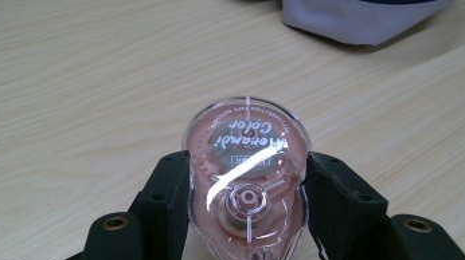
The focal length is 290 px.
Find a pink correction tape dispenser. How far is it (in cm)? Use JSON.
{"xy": [245, 138], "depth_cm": 10.4}
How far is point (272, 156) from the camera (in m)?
0.100
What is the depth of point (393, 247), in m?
0.066
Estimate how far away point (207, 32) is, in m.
0.268
